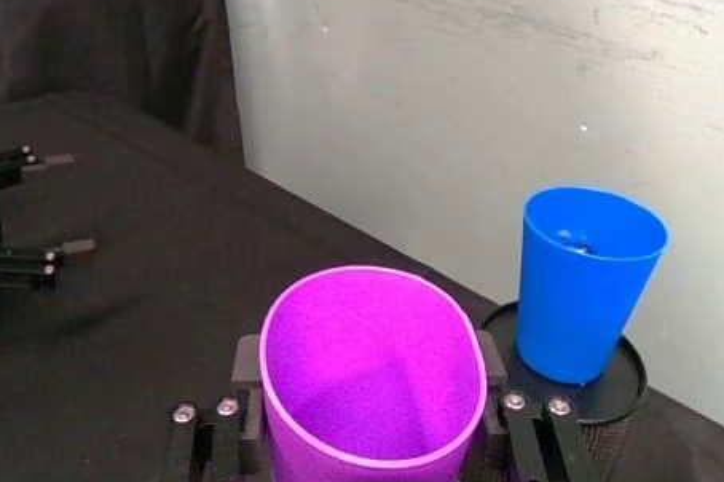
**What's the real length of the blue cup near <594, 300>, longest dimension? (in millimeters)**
95 mm.

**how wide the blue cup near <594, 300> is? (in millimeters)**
53 mm.

